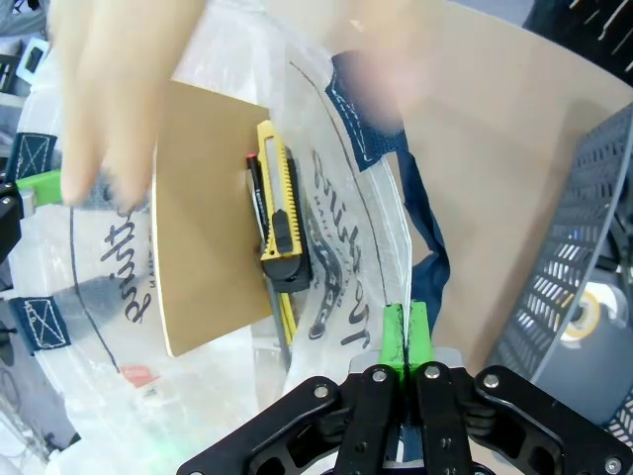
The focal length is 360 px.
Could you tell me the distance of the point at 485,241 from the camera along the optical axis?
1.199 feet

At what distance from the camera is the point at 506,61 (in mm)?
343

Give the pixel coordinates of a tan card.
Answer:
[203, 228]

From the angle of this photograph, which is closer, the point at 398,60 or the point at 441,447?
the point at 441,447

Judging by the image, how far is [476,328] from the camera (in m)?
0.373

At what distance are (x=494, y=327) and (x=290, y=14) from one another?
0.433 meters

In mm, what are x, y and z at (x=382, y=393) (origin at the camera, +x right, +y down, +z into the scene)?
(18, 41, 91)

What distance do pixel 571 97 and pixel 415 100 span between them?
212 mm

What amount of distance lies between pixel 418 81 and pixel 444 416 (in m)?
0.366

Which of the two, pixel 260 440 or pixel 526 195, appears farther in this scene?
pixel 526 195

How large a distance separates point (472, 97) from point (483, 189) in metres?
0.105

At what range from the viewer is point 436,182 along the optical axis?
36.3cm

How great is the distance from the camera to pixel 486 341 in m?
0.373

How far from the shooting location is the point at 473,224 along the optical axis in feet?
1.195

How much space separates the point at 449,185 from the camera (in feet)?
1.190

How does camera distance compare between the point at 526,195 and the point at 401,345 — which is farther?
the point at 526,195

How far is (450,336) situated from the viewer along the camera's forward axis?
0.375 meters

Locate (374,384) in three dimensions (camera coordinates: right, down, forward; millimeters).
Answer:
(16, 39, 95)
